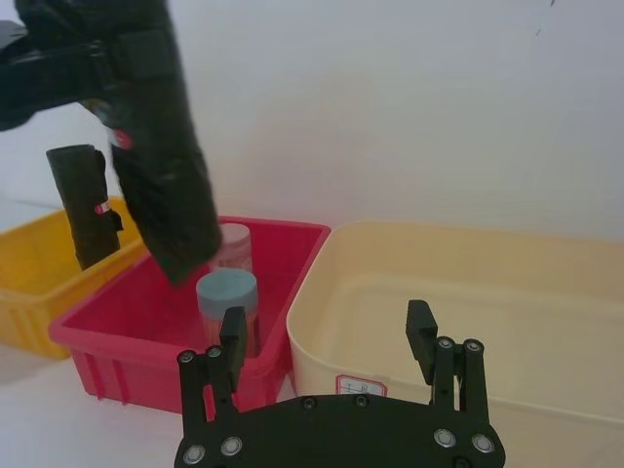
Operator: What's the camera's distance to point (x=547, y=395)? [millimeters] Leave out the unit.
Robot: 317
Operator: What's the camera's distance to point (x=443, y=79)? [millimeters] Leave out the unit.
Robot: 419
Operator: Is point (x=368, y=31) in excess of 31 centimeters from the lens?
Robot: yep
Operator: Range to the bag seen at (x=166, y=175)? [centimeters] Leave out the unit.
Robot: 20.6
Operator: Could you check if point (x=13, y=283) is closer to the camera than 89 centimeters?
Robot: yep
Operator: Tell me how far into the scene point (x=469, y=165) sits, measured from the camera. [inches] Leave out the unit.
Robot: 17.6
